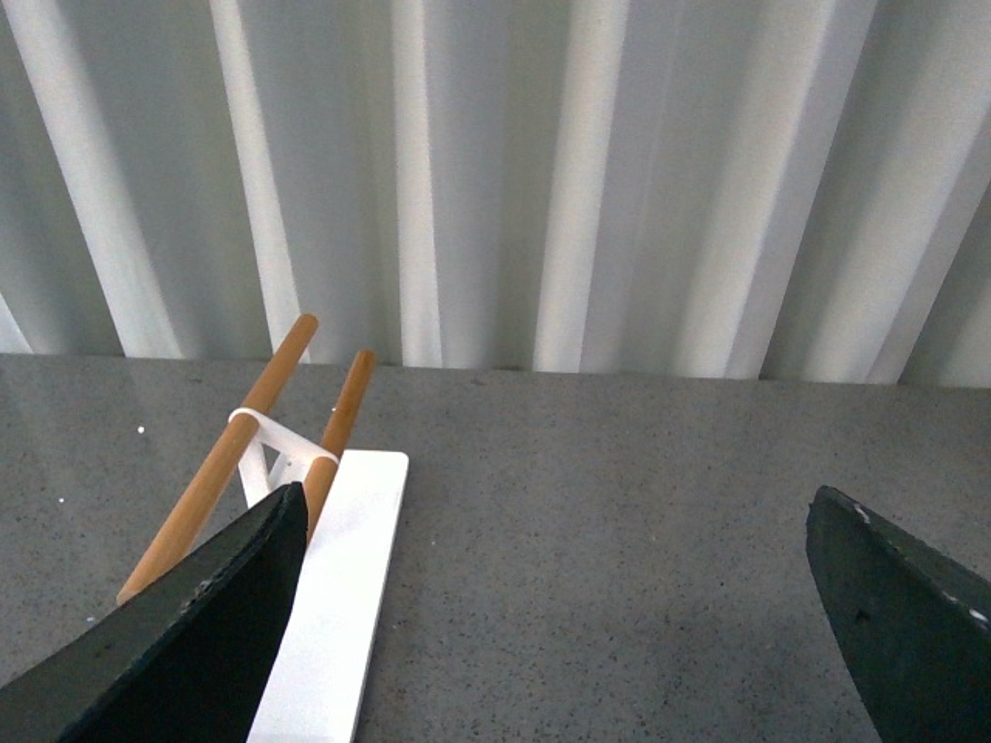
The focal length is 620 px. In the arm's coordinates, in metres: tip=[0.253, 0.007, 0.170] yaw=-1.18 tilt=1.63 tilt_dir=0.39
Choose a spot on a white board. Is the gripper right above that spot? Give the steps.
White board: at (342, 606)
Going straight down, the gripper lands: below the image
Offset right in the image ≈ -0.098 m
Offset up in the image ≈ 0.205 m
Image right, in the arm's axes = (cos(yaw), sin(yaw)) = (cos(-1.18), sin(-1.18)) = (0.381, -0.925)
Image up, in the arm's axes = (-sin(yaw), cos(yaw)) = (0.925, 0.381)
Move = offset right * image right + offset up * image up = -0.098 * (0.381, -0.925) + 0.205 * (0.925, 0.381) = (0.152, 0.169) m
Target = tip + move = (0.253, 0.007) + (0.152, 0.169) = (0.405, 0.176) m
Distance to move = sqrt(0.152^2 + 0.169^2) = 0.227 m
Lined up (within 0.02 m)? 0.227 >= 0.02, so no
